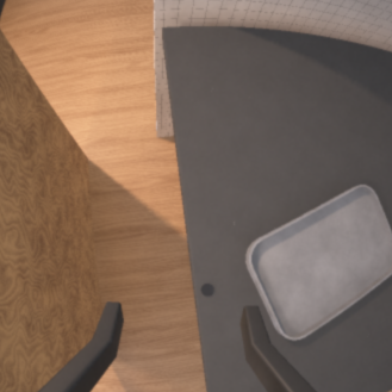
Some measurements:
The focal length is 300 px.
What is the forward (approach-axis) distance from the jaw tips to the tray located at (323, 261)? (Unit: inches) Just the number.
9.8
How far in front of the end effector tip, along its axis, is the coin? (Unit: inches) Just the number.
8.4
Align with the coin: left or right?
right
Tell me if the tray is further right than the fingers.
yes
